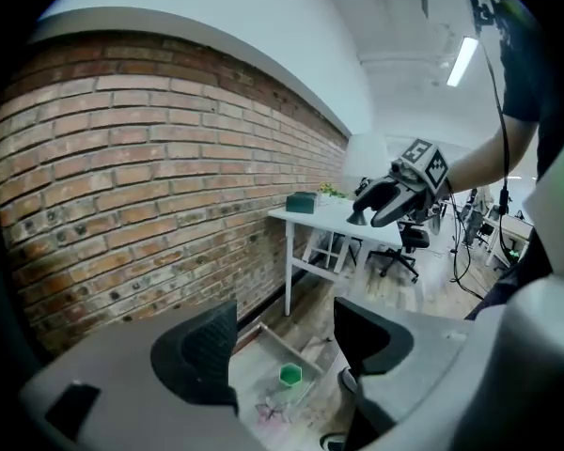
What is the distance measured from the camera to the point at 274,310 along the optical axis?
3.250 ft

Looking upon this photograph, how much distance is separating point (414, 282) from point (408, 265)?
207mm

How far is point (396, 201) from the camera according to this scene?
211 mm

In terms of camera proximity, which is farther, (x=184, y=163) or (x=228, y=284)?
(x=228, y=284)

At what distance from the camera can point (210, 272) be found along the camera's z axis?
59.6 centimetres

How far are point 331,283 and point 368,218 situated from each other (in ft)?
2.833

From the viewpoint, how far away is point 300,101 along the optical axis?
2.530ft

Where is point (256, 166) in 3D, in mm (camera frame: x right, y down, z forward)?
(-126, -285, 661)

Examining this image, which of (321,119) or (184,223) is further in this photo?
(321,119)

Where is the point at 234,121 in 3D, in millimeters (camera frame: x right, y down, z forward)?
(-201, -436, 511)

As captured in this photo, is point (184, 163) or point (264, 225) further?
point (264, 225)

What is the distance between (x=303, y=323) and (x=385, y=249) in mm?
1726

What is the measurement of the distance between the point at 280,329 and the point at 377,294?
0.947 m

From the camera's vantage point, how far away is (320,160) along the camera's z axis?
1.145 meters

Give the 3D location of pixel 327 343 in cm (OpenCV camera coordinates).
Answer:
(28.8, 76.3, 73.5)

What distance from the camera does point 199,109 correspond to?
0.393m

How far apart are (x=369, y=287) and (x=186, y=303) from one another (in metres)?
1.485

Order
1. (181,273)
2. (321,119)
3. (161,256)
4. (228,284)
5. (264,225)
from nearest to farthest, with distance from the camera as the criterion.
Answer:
(161,256) → (181,273) → (228,284) → (264,225) → (321,119)

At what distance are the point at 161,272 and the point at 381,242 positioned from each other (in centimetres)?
79.7

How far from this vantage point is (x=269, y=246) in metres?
0.882

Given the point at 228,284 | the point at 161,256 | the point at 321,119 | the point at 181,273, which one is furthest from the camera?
the point at 321,119

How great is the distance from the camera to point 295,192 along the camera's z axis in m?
0.963

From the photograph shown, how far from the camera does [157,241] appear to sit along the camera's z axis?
401mm
